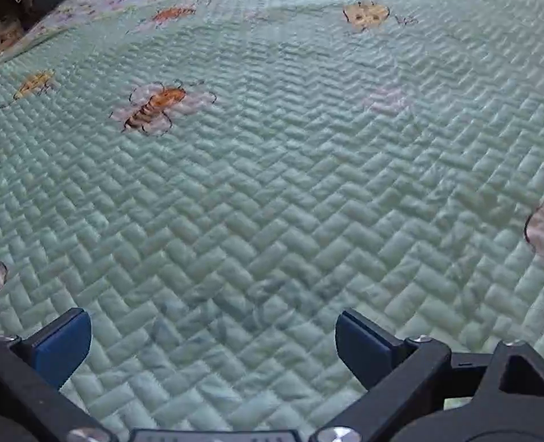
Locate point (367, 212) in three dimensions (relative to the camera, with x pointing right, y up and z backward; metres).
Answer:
(0.070, 0.006, -0.308)

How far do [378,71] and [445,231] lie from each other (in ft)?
0.801

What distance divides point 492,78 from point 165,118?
1.216 ft

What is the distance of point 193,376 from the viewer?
0.787ft

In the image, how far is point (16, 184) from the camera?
43.4cm

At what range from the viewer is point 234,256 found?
0.991 feet

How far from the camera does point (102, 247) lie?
1.085 ft

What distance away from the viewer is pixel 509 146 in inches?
12.84

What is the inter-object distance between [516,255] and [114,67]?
0.621m

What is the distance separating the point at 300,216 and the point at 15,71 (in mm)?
805

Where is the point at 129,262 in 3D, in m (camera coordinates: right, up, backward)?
(-0.108, -0.032, -0.314)

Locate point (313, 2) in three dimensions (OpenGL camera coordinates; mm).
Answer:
(80, 367, -657)

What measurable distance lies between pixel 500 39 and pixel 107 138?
51.3cm

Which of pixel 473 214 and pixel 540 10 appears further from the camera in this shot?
pixel 540 10

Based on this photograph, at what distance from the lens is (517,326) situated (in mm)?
220

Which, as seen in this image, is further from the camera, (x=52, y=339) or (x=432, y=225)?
(x=432, y=225)

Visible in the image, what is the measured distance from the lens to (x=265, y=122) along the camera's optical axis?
0.414 m

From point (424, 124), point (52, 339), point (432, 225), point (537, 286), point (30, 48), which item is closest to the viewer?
point (52, 339)

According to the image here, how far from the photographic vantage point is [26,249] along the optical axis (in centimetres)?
34.6

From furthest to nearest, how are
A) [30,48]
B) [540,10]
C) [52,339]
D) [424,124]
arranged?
[30,48]
[540,10]
[424,124]
[52,339]

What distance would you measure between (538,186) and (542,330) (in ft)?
0.415

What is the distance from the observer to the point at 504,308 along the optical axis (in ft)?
0.758

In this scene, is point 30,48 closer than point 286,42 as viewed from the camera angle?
No
